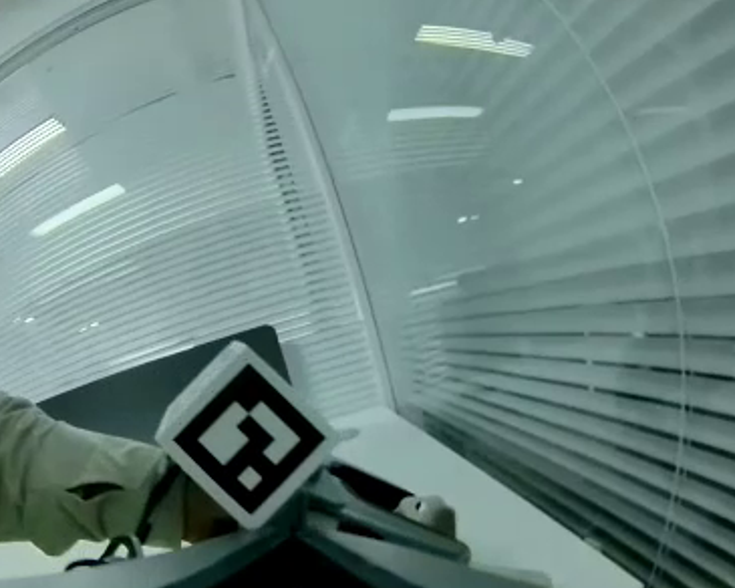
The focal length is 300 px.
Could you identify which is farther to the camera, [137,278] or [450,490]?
[137,278]

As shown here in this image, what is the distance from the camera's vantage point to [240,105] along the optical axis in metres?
0.744

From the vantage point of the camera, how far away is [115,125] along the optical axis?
0.661 m

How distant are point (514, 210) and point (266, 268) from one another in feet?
1.771

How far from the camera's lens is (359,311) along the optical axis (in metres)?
0.712

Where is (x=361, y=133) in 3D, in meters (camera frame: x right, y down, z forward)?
(-0.003, -0.291, 0.555)

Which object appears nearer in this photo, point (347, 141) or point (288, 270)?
point (347, 141)

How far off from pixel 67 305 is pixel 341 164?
30.06 inches

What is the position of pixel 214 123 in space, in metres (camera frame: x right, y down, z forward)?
(-0.370, -0.467, 0.720)

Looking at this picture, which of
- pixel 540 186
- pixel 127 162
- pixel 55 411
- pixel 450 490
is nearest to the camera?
pixel 540 186

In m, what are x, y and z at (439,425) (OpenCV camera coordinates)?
(0.143, 0.237, 0.536)

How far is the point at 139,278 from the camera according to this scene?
0.614 metres

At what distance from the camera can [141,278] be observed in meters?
0.615

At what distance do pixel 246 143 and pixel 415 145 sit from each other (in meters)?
0.508

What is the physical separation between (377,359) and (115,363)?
645 mm

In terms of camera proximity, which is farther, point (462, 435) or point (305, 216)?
point (305, 216)

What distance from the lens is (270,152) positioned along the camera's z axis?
737mm

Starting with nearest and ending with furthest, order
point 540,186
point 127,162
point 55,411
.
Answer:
point 540,186 < point 55,411 < point 127,162

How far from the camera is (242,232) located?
0.687 metres

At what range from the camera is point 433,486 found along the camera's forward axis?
0.302 metres

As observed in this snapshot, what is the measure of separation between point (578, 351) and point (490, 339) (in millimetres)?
131

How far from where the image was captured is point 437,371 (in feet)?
1.705

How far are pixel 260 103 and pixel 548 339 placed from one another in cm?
85.0
